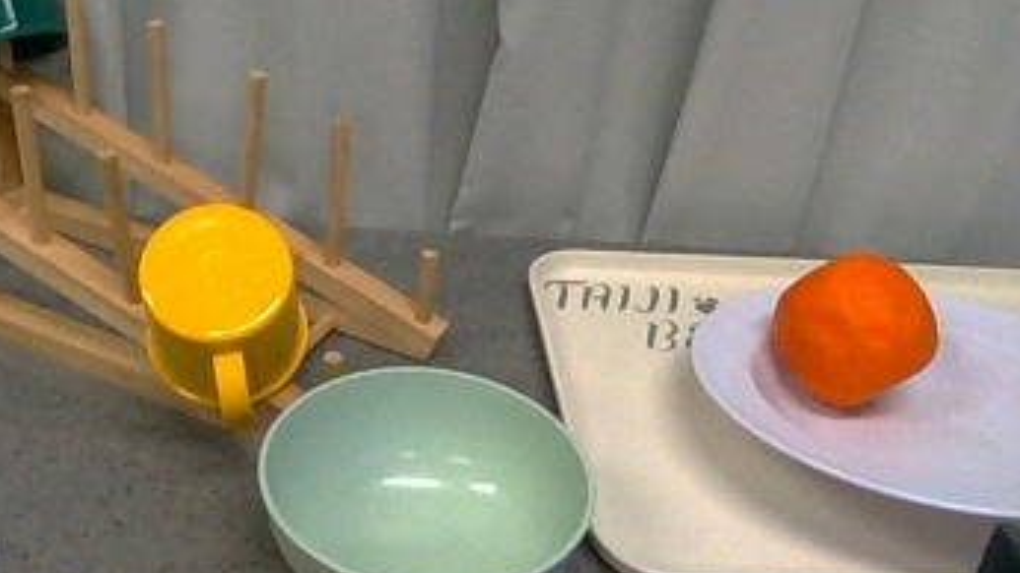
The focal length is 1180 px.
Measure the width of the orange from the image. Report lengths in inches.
2.9

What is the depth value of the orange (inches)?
22.4

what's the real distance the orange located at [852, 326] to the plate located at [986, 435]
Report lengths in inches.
4.5

